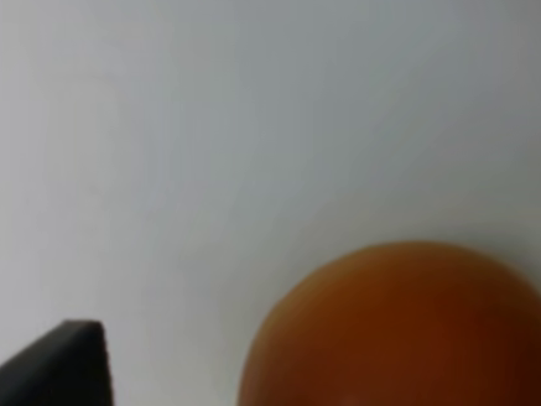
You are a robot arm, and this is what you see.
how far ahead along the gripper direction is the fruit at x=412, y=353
2.1 cm
